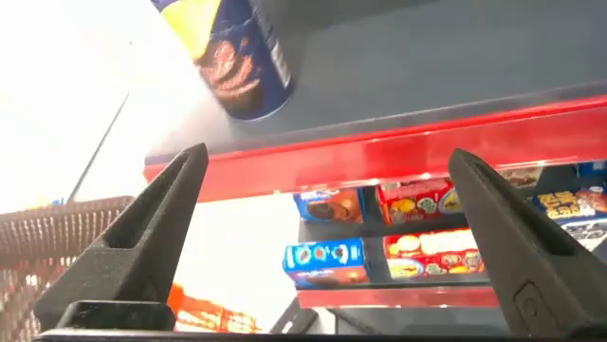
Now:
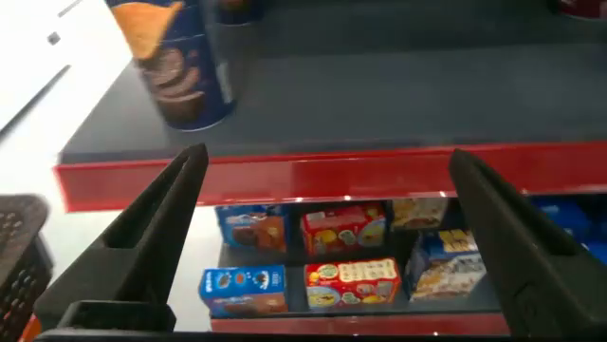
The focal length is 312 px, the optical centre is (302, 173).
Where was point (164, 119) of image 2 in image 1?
[227, 113]
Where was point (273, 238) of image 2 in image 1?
[348, 211]
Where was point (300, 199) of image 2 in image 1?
[372, 179]
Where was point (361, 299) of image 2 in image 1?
[448, 270]
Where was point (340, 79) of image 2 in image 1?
[406, 37]
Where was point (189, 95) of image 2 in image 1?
[247, 85]
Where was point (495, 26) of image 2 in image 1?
out of view
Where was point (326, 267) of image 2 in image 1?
[406, 239]
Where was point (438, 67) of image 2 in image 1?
[534, 0]
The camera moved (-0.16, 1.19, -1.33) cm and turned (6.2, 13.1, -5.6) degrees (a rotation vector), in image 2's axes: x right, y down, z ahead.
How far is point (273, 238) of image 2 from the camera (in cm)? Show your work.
In image 1: (348, 211)
Lens distortion: small
Corrected for the turn = (348, 211) rotated by (-6.2, -13.1, 5.6) degrees = (271, 246)
Shift in y = 246 - 238 = 8 px, too small to triangulate
Estimated depth: about 56.5 cm
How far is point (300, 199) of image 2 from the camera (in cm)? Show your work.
In image 1: (372, 179)
Lens distortion: small
Corrected for the turn = (372, 179) rotated by (-6.2, -13.1, 5.6) degrees = (297, 216)
Shift in y = 216 - 199 = 17 px
Pixels from centre = 216 - 173 = 43 px
Depth = (focal length * move down - pixels from centre * move ahead) / shift = (312 * 1.19 - 43 * (-1.33)) / 17 = (371.28 - (-57.19)) / 17 = 428.47 / 17 = 25.2 cm
